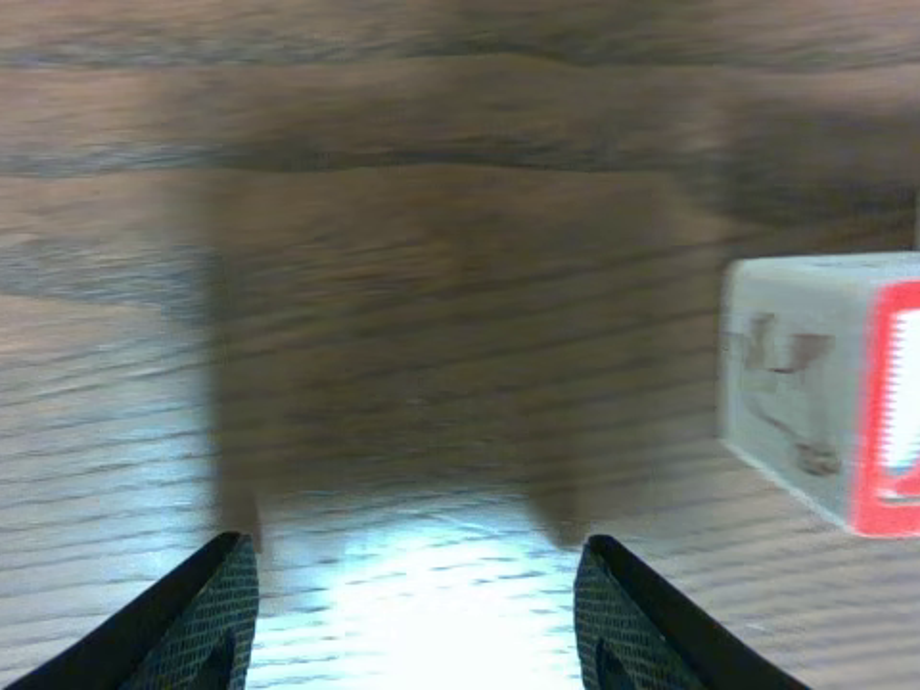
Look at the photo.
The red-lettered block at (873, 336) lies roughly 6.8 cm from the fingertips.
